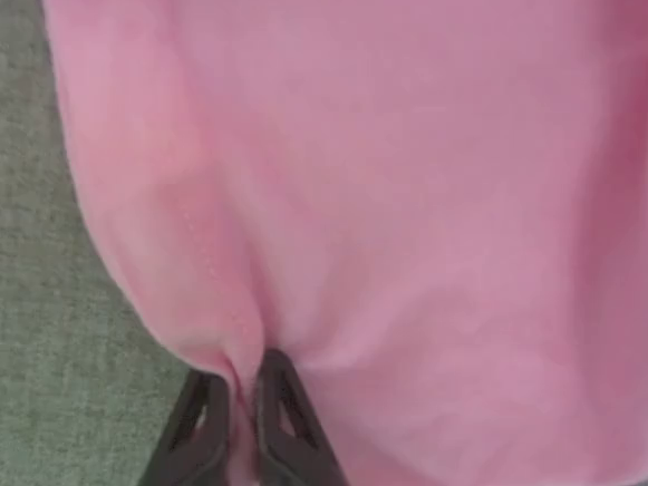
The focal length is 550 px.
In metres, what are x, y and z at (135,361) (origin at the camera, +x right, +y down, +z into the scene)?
(-0.034, 0.021, 0.094)

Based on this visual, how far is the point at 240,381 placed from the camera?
0.293 feet

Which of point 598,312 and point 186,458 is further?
point 598,312

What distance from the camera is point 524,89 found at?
3.69 inches

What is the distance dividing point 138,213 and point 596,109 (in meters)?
0.077

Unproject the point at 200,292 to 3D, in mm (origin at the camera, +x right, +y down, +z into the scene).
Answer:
(-21, 8, 90)

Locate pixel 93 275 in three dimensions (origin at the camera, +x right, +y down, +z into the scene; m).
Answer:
(-0.040, 0.006, 0.092)

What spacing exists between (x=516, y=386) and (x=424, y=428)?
0.018 m

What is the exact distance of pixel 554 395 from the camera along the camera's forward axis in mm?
100

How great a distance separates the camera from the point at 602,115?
9.5cm

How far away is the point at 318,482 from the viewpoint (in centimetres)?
6.7

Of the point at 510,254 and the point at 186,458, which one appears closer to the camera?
the point at 186,458

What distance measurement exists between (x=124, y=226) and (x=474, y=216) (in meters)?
0.059

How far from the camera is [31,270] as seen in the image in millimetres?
92

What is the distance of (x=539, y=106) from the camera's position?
94 millimetres

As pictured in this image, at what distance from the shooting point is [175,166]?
90 millimetres

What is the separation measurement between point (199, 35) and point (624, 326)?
0.284ft

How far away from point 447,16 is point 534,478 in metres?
0.081

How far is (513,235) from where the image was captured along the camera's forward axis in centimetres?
9.6

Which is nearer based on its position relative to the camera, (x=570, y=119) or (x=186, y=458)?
(x=186, y=458)

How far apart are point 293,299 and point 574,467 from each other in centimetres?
6.0
